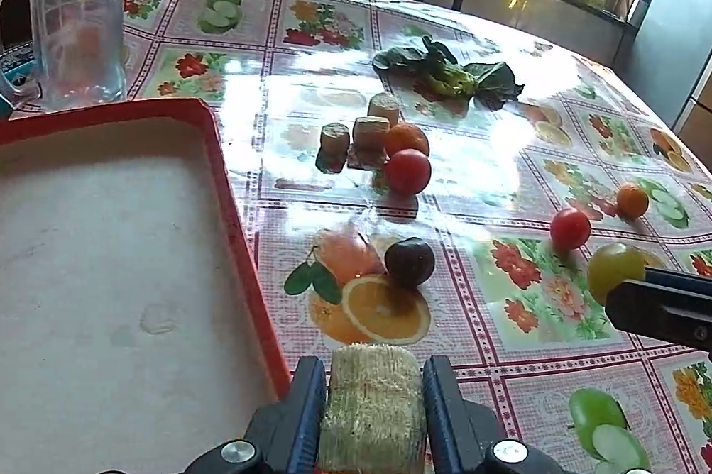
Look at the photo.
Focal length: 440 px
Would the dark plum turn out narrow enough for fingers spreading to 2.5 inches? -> Yep
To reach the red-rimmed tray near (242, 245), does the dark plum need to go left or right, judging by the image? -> Left
